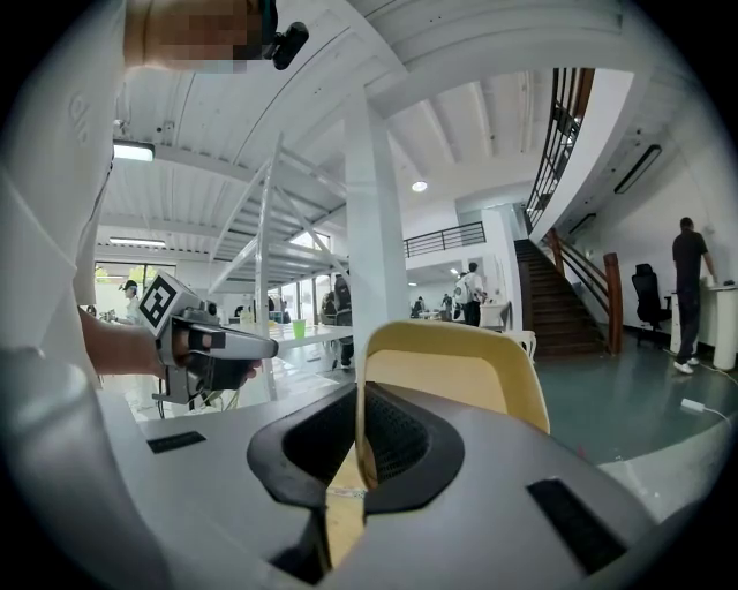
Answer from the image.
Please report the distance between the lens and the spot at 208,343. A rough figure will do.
14 cm.

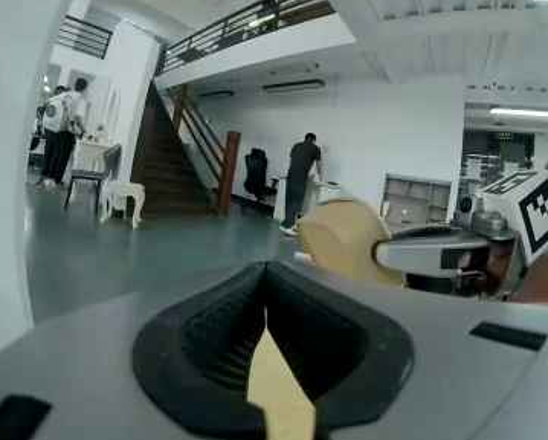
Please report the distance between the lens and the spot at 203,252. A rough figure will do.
215 cm.

